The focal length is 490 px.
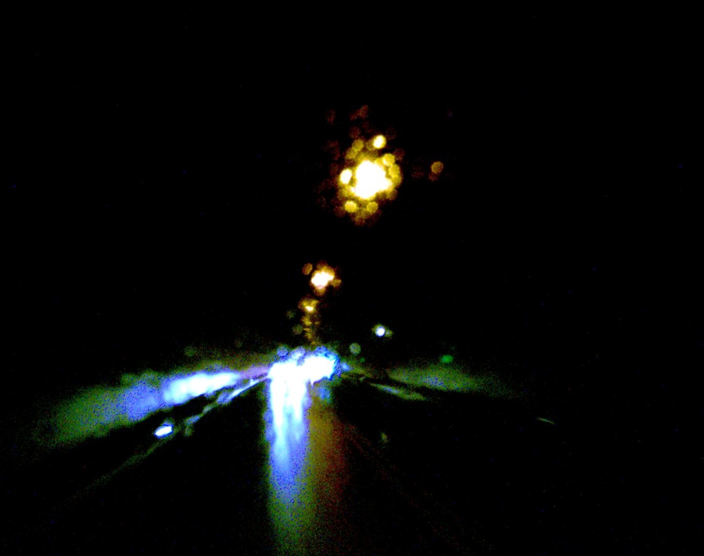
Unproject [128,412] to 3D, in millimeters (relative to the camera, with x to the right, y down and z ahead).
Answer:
(-5139, 3037, 10444)

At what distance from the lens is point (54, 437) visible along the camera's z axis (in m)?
6.77

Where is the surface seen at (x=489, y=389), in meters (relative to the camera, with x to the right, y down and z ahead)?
(4.35, 3.54, 16.13)

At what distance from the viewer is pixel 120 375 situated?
10.6 meters

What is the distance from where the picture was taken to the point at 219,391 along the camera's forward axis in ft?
76.9

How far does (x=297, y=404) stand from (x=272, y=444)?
28.0 ft

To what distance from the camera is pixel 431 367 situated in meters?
22.3

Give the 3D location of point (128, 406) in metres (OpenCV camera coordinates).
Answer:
(-5.20, 2.93, 10.57)

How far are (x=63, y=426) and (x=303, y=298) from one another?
19.9 meters

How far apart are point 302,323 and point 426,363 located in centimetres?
2350

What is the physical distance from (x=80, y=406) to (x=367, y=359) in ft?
114

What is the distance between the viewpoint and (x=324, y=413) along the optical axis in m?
15.0

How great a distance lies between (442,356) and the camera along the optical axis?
21.2m

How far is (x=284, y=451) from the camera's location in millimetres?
8705

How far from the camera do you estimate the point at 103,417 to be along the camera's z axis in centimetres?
899

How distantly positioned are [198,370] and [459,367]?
10810 mm

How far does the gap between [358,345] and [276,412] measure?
34.2 m

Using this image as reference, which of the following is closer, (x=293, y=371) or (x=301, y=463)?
(x=301, y=463)

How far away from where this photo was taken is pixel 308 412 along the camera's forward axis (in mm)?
15053
